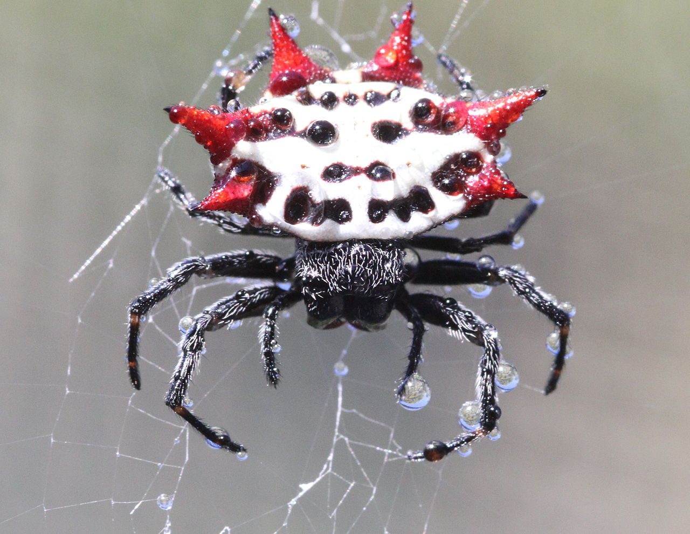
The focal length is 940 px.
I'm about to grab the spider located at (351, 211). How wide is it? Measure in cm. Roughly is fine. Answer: 1
